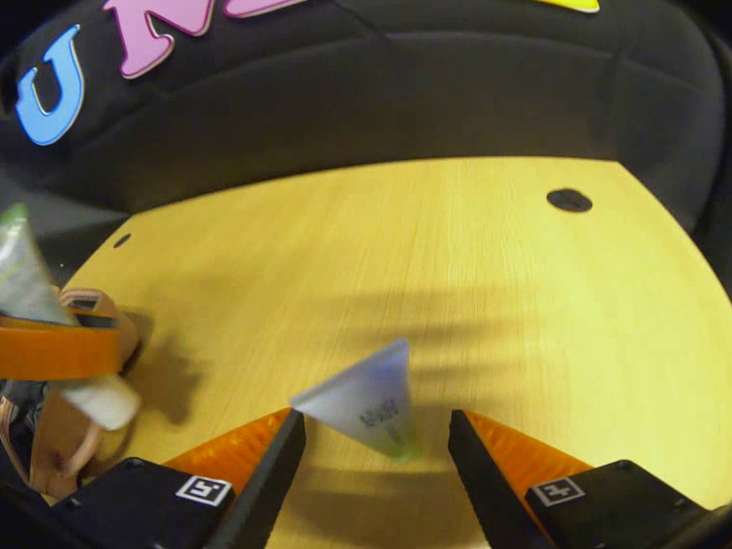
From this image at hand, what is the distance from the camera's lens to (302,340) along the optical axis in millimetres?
232

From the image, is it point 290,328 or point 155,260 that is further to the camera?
point 155,260

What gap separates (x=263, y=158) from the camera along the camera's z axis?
441 mm

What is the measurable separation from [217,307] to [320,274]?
0.382 ft

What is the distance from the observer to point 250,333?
252 mm

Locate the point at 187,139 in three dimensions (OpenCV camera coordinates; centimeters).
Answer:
(-29.0, -25.3, 39.5)

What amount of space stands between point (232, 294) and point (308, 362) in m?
0.136

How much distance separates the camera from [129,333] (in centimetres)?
25.6

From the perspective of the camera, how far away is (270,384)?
0.209m

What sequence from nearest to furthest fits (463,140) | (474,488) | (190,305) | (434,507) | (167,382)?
1. (474,488)
2. (434,507)
3. (167,382)
4. (190,305)
5. (463,140)

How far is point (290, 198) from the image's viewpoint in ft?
1.369

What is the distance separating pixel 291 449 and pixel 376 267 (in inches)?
7.45

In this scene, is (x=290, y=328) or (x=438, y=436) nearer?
(x=438, y=436)

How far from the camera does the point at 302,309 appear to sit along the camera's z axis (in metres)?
0.256

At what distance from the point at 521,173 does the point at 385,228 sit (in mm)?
200

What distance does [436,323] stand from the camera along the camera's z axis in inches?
8.43

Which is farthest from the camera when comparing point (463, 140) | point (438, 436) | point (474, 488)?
point (463, 140)

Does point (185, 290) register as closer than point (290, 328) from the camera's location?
No

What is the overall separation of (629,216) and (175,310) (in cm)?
52.4

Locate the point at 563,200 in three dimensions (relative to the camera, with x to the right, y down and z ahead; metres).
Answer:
(0.217, -0.096, 0.280)

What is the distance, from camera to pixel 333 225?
0.338 meters

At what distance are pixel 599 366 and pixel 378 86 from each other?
38.9 centimetres

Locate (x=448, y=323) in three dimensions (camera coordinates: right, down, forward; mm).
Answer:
(59, 39, 212)
